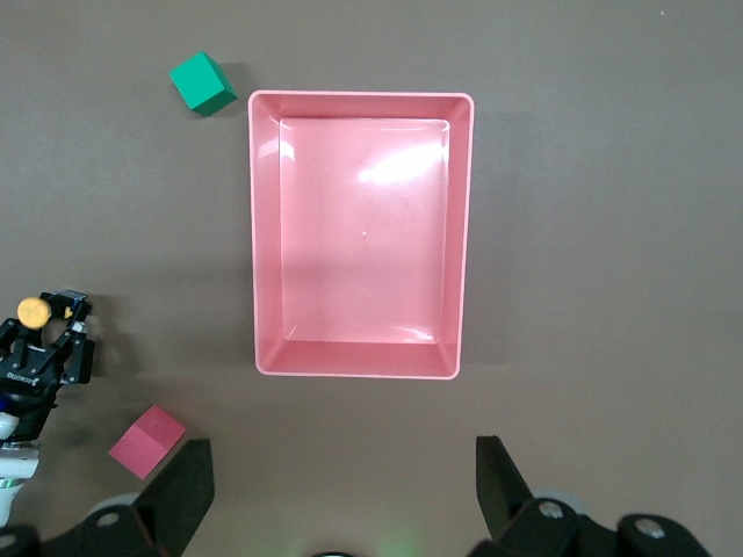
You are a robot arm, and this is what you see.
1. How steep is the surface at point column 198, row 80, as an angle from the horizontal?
2 deg
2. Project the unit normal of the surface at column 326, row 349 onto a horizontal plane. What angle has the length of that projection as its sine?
85 deg
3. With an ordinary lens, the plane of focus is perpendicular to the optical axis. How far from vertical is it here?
79 deg
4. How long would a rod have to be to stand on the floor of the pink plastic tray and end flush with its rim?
9 cm
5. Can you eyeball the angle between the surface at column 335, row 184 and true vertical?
90 deg
